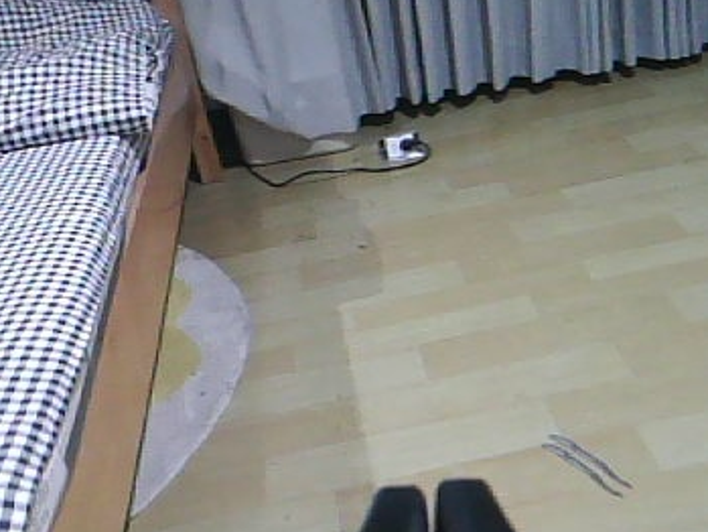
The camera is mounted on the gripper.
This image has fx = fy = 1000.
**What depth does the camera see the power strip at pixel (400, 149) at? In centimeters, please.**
About 249.5 cm.

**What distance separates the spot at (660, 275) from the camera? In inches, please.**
About 71.1 in.

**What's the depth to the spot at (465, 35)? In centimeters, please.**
About 311.9 cm.

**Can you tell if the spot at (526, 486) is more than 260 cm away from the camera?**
No.

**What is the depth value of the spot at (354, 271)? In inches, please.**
About 80.2 in.

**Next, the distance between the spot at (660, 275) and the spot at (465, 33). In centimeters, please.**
About 152.0 cm.

